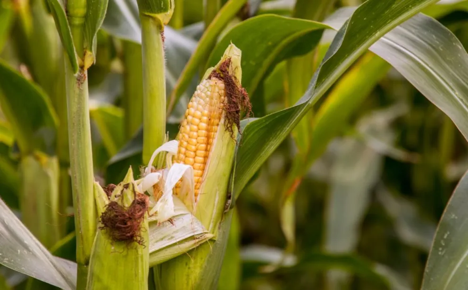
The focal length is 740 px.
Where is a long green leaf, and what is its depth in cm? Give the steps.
Pixel: (268, 44)
Endpoints: (206, 64), (325, 25)
Apparent size = sqrt((325 - 206)^2 + (64 - 25)^2) = 125 px
Physical size: about 14.6 cm
Depth = focal length * physical size / apparent size = 740 * 14.6 / 125 = 86.4 cm
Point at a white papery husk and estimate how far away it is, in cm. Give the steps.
Pixel: (171, 208)
Endpoints: (166, 142), (175, 256)
Apparent size = sqrt((175 - 166)^2 + (256 - 142)^2) = 114 px
Physical size: about 11.0 cm
Depth = focal length * physical size / apparent size = 740 * 11.0 / 114 = 71.4 cm
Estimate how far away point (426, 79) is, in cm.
78.8
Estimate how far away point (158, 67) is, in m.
0.721
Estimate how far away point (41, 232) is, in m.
1.009
